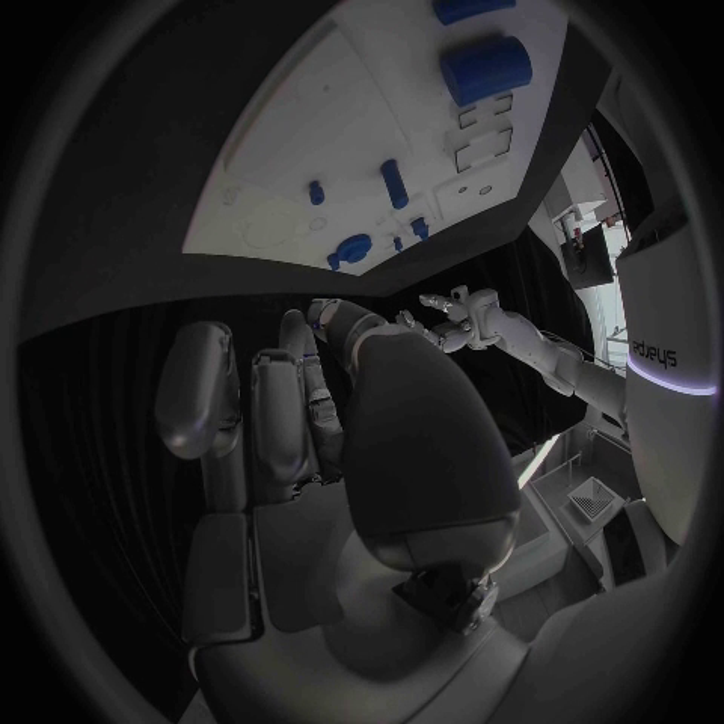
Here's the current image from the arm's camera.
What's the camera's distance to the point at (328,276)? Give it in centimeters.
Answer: 43.1
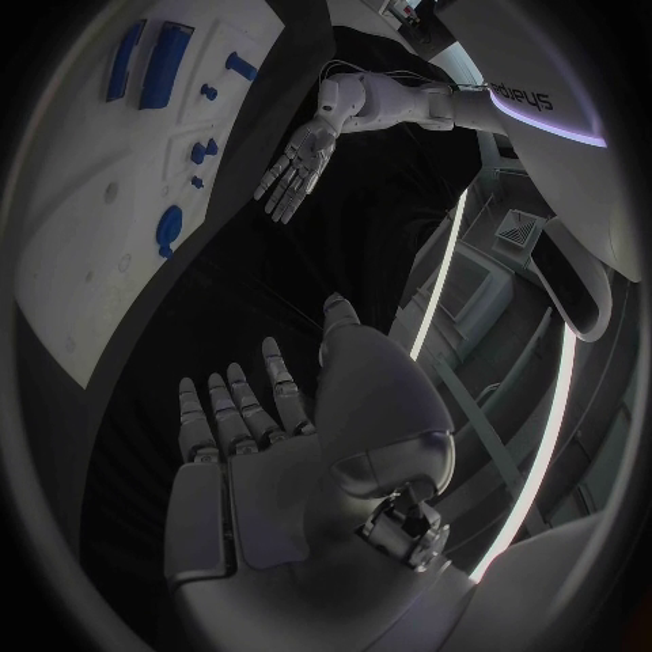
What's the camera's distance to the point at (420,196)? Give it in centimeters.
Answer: 111.9
